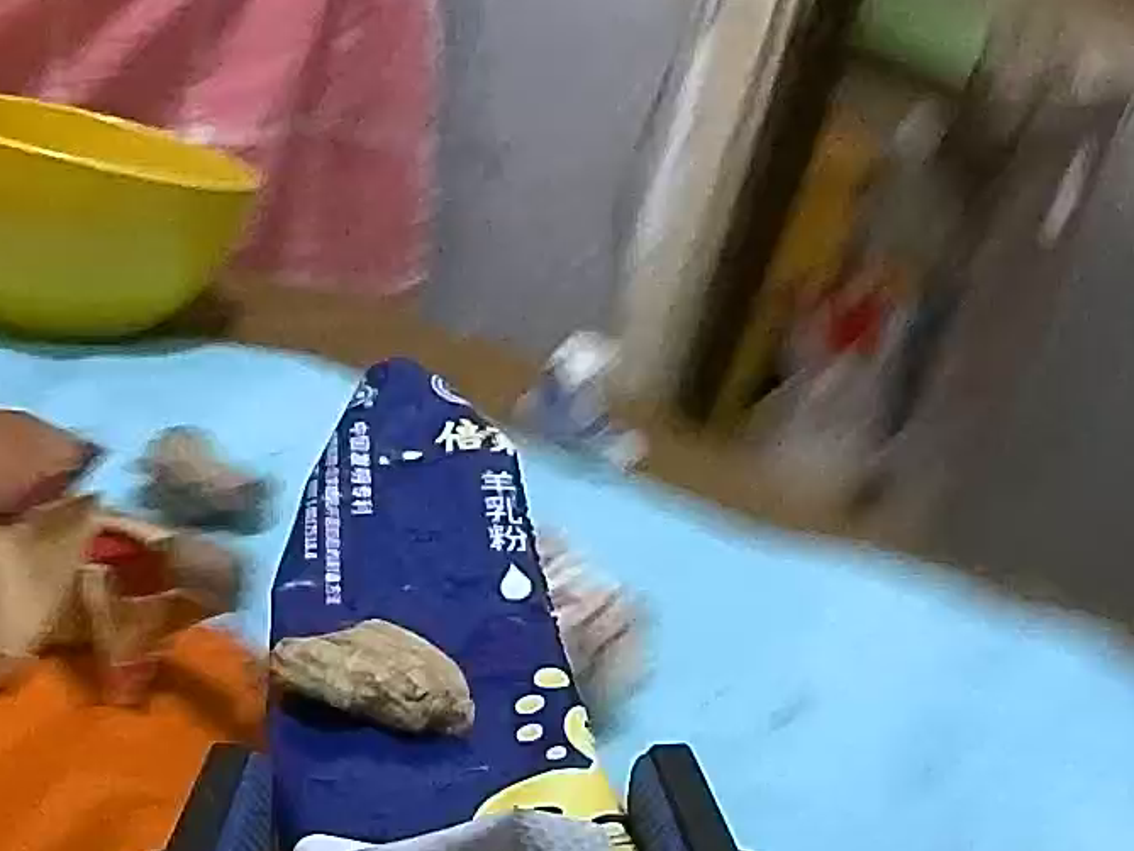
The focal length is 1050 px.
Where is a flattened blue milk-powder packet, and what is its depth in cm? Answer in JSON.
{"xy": [431, 628], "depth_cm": 14.4}
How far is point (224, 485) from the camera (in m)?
0.25
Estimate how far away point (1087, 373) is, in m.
0.94
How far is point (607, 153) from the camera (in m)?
0.73
